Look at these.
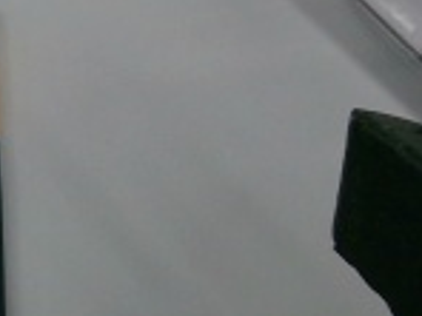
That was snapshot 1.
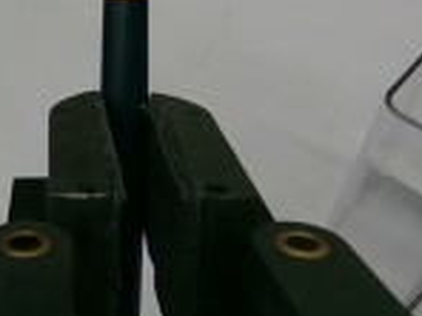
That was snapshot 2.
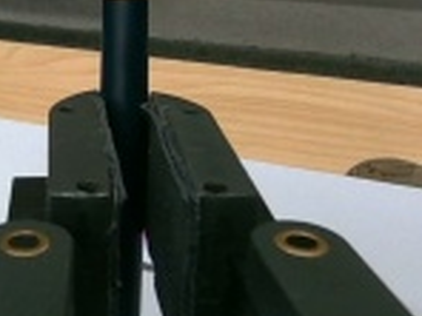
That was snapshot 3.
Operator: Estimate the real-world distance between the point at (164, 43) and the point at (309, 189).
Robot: 118.4 centimeters
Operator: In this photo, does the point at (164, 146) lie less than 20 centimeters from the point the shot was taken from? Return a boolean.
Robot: true
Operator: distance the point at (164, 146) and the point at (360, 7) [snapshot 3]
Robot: 152.0 centimeters
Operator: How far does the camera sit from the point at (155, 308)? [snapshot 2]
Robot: 26.5 centimeters
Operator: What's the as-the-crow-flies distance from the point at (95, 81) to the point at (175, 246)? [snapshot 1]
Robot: 5.6 centimeters
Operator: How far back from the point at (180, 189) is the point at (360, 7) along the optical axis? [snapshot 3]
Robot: 144.6 centimeters
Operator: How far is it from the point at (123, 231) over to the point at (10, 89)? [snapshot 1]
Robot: 5.6 centimeters
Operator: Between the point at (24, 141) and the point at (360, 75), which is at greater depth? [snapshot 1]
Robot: the point at (360, 75)
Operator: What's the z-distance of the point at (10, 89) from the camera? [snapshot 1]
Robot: 18.3 centimeters
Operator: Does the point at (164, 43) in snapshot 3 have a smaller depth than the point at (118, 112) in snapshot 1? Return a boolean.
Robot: false
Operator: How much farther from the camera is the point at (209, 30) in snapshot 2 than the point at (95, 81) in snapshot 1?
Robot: 17.1 centimeters
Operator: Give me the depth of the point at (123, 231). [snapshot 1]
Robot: 18.4 centimeters
